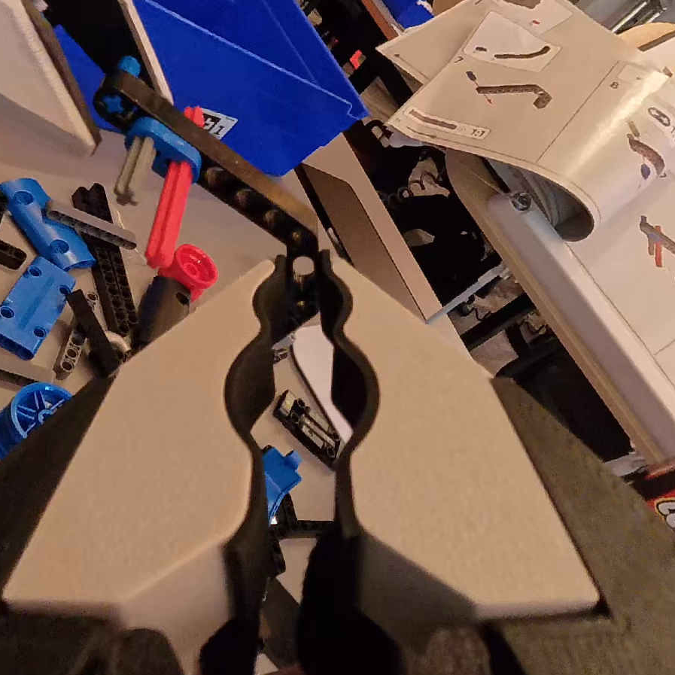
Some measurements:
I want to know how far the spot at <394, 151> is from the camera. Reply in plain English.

Maybe 102.0 in.

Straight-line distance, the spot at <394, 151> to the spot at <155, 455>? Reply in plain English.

That's roughly 104.4 in.

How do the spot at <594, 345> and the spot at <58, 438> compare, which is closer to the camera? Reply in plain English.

It's the spot at <58, 438>.

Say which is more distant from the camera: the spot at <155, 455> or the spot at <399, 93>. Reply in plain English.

The spot at <399, 93>, it's more distant.

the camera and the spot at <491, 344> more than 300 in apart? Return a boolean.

False

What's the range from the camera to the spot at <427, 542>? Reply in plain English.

Close to 2.8 in.

